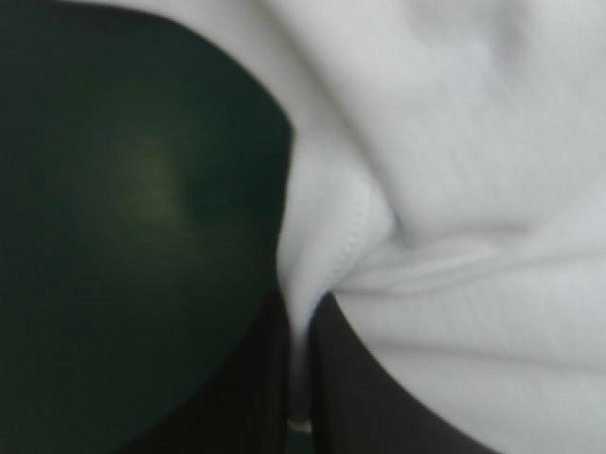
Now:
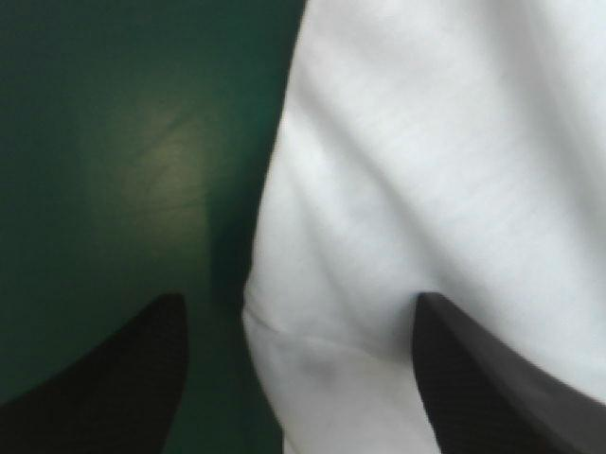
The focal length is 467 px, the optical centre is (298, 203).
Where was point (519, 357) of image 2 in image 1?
on the gripper
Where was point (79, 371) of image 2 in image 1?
on the gripper
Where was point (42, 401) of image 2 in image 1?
on the gripper
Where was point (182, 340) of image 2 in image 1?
on the gripper
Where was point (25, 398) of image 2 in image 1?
on the gripper
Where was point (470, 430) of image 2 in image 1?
on the gripper
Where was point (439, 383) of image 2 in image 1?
on the gripper
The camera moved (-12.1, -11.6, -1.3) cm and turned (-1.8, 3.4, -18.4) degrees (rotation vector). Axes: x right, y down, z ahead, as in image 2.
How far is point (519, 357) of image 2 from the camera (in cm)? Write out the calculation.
In image 1: it moves with the camera, so can't triangulate
Depth by eye ≈ 8.7 cm
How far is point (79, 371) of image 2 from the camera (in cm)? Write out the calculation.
In image 1: it moves with the camera, so can't triangulate
Depth by eye ≈ 8.1 cm
